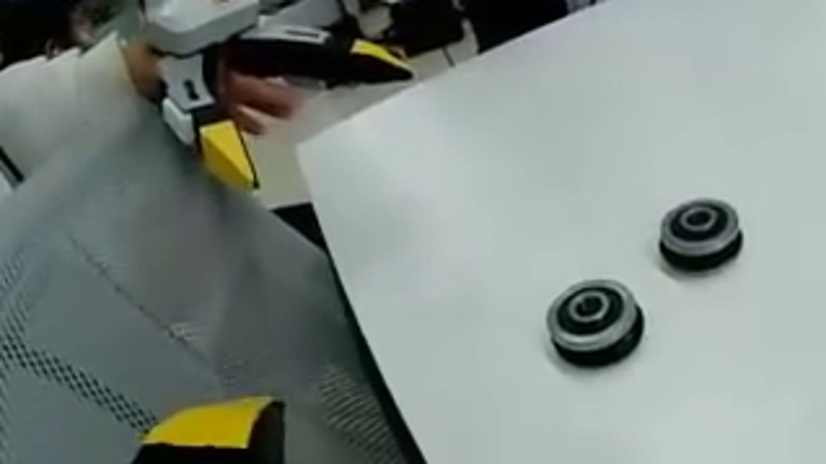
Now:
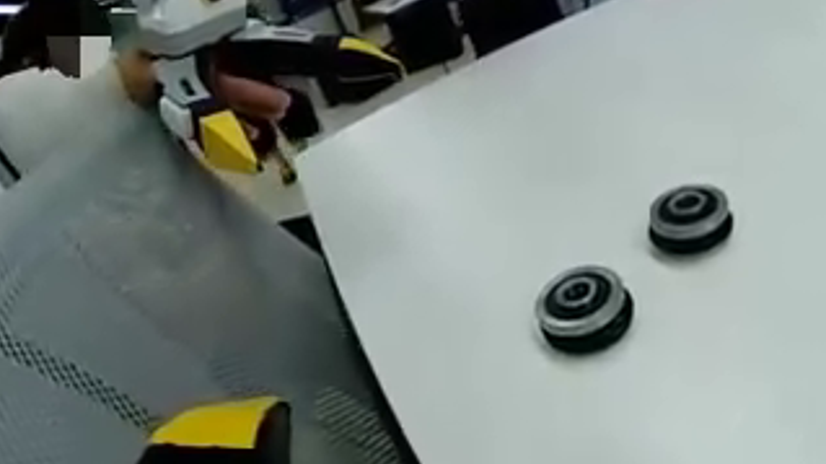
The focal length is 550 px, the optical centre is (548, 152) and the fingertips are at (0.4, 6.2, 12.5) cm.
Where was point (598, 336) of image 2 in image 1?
[610, 351]
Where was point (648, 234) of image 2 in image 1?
[659, 248]
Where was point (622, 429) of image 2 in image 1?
[633, 443]
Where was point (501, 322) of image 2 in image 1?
[512, 332]
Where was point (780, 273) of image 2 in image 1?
[789, 286]
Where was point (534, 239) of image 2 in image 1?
[543, 246]
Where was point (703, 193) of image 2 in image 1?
[714, 209]
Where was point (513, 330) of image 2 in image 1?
[525, 341]
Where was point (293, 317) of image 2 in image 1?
[297, 318]
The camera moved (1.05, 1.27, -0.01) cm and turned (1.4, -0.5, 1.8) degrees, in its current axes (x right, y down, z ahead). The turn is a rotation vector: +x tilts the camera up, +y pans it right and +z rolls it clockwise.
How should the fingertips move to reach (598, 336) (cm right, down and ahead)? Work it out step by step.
In image 1: (610, 351)
Lens distortion: too large to triangulate
Depth ~ 22.8 cm
Right of the camera ~ 2.2 cm
Down from the camera ~ 8.0 cm
Offset = (right, down, depth) - fingertips = (2.2, 8.0, 22.8) - (0.4, 6.2, 12.5) = (1.8, 1.8, 10.3) cm
Would closing now pinch that exact spot? no
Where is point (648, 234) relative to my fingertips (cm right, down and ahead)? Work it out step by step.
In image 1: (659, 248)
Lens distortion: small
With the camera's turn undone = (659, 248) rotated by (-1.4, 0.5, -1.8) degrees = (668, 258)
Parallax in y = 258 - 234 = 24 px
Pixels from centre = 258 - 152 = 106 px
Depth = (focal length * move down - pixels from centre * move ahead) / parallax = (550 * 1.27 - 106 * (-0.01)) / 24 = (698.5 - (-1.06)) / 24 = 699.56 / 24 = 29.1 cm
Right of the camera = (x - centre x) * depth / focal length = (648 - 548) * 29.1 / 550 = 5.3 cm
Down from the camera = (y - centre y) * depth / focal length = (234 - 152) * 29.1 / 550 = 4.3 cm
Offset = (right, down, depth) - fingertips = (5.3, 4.3, 29.1) - (0.4, 6.2, 12.5) = (4.9, -1.9, 16.6) cm
Would closing now pinch that exact spot? no
